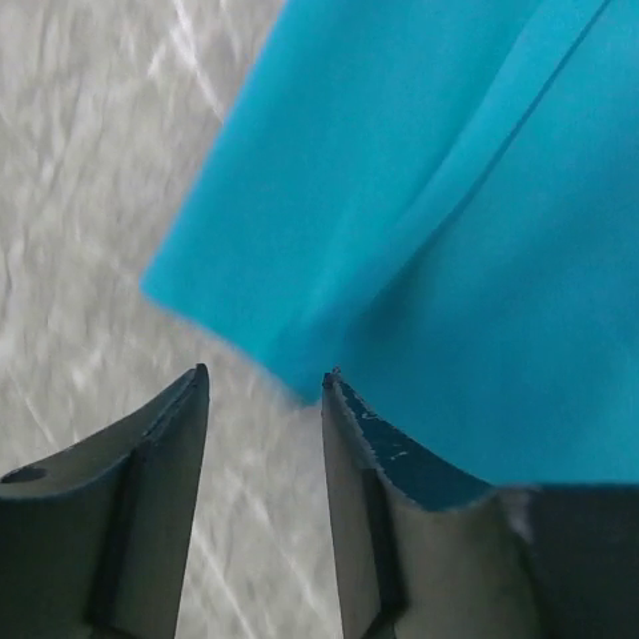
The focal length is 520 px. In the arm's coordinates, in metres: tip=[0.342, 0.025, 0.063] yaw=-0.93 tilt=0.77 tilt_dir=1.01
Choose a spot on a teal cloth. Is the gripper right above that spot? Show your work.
Teal cloth: pixel (449, 205)
Going straight down, the gripper lands at: (316, 347)
Error right in the picture ≈ 0.045 m
Error up in the picture ≈ 0.052 m
Picture right, in the arm's axes = (cos(yaw), sin(yaw)) = (cos(-0.93), sin(-0.93)) = (0.598, -0.802)
Picture up, in the arm's axes = (-sin(yaw), cos(yaw)) = (0.802, 0.598)
Move = error right × picture right + error up × picture up = 0.045 × (0.598, -0.802) + 0.052 × (0.802, 0.598) = (0.069, -0.005) m
Goal = tip + move = (0.342, 0.025) + (0.069, -0.005) = (0.411, 0.020) m
Distance to move = √(0.069² + (-0.005)²) = 0.069 m
Lined up (within 0.02 m)? 0.069 ≥ 0.02, so no
